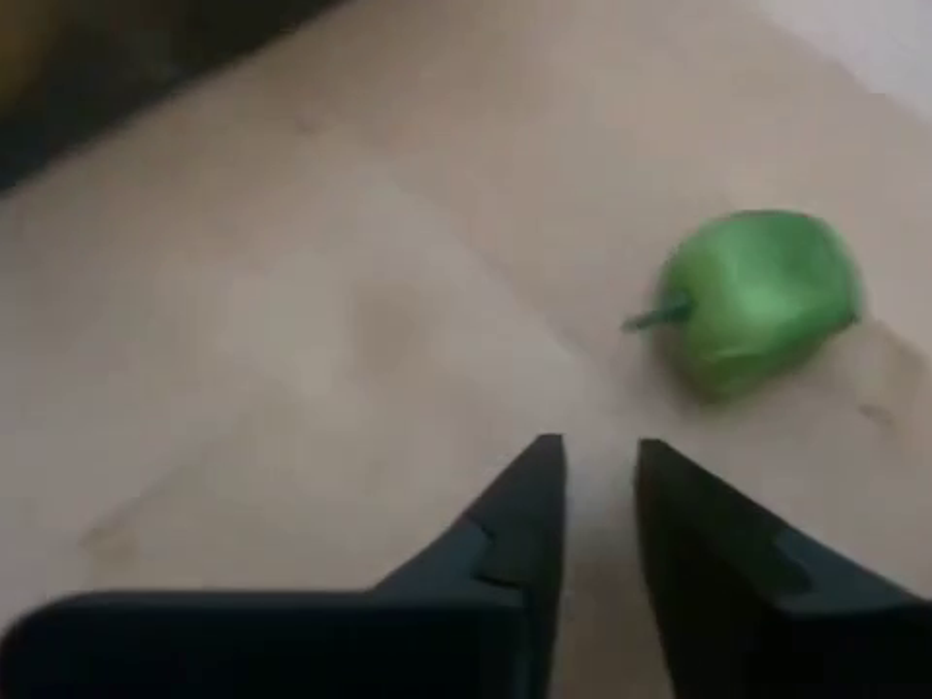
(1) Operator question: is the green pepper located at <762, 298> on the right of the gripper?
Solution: Yes
